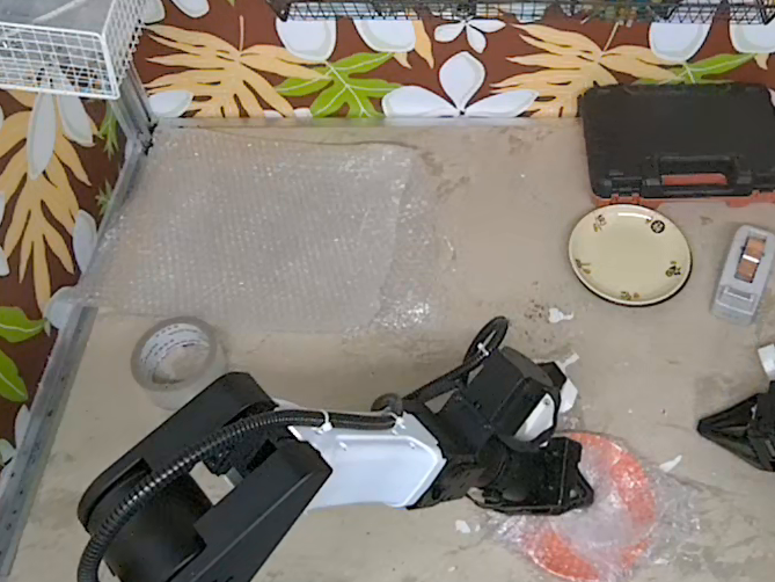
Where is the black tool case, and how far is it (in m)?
(643, 140), 1.178 m
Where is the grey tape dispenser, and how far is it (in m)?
(738, 295), 1.015 m
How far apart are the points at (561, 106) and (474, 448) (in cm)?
64.2
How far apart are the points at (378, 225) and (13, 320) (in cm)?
42.6
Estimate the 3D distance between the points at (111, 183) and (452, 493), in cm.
76.8
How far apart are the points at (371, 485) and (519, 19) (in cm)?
71.5
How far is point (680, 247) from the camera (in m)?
1.07
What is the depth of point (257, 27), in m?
1.14
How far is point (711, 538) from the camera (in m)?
0.87
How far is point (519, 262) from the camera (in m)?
1.07
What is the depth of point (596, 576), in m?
0.82
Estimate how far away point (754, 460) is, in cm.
88.3
